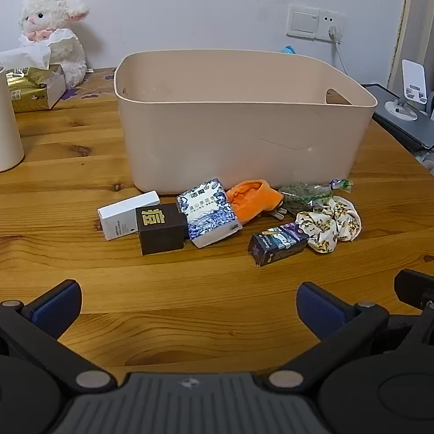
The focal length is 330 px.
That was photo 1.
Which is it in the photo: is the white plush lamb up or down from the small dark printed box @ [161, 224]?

up

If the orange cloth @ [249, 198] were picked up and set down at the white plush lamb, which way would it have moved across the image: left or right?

left

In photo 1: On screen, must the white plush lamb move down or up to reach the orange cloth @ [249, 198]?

down

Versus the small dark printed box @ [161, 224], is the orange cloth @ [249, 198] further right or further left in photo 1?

right

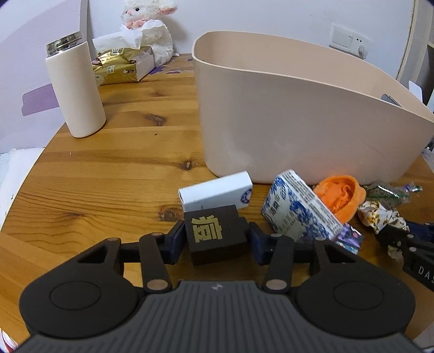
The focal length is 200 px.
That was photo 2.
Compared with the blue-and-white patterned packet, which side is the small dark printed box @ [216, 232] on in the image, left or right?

left

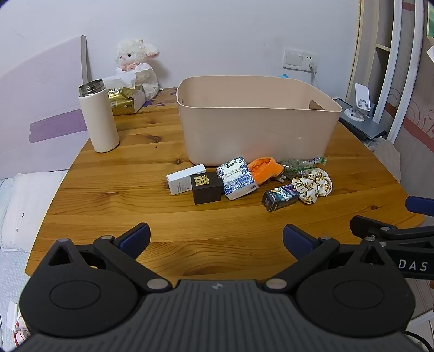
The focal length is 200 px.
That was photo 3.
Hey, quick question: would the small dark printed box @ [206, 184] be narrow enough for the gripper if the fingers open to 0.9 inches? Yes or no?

no

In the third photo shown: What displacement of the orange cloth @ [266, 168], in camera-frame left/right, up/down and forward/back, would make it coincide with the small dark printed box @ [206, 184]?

left: 3.4 inches, down: 1.0 inches, back: 1.0 inches

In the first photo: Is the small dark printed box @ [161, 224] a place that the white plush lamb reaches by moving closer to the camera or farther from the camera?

closer

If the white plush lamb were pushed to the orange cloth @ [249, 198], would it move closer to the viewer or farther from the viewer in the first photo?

closer

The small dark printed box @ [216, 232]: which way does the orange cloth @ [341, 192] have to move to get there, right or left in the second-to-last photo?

left

